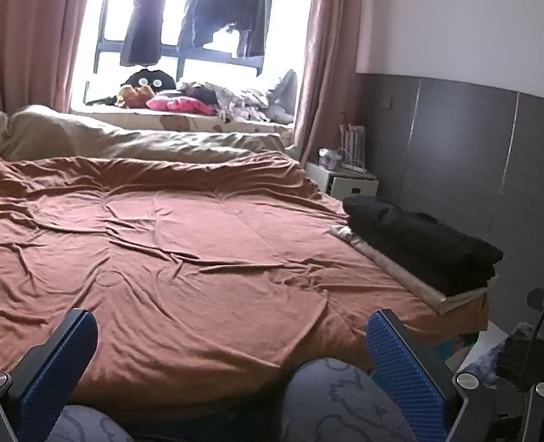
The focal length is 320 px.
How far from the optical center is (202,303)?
0.521 metres

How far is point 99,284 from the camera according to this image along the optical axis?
50.1 centimetres

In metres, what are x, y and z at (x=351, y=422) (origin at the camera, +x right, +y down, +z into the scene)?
(0.098, 0.228, 0.313)

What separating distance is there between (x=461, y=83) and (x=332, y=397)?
6.027 ft

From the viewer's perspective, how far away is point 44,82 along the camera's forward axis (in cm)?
134.3

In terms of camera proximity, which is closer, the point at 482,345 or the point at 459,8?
the point at 482,345

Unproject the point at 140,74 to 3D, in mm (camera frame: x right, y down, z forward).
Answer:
(-975, -1119, 2140)

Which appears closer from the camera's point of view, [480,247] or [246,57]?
[480,247]

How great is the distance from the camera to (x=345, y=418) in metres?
0.319

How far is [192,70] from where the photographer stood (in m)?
2.345

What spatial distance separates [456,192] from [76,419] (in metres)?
1.894

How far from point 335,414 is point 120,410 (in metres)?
0.257

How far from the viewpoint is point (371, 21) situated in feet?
6.738

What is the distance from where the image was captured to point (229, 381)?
0.384m

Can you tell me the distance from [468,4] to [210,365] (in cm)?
215.2

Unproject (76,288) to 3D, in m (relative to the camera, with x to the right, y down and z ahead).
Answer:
(-0.329, 0.118, 0.471)

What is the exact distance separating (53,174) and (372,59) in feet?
7.150

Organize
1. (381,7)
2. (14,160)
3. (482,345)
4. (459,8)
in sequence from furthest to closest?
(381,7), (459,8), (482,345), (14,160)

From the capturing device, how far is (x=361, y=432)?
29.8 cm

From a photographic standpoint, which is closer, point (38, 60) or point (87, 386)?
point (87, 386)

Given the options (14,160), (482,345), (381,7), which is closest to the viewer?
(14,160)

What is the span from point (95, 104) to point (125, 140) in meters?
0.939

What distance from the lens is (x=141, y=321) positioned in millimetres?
441
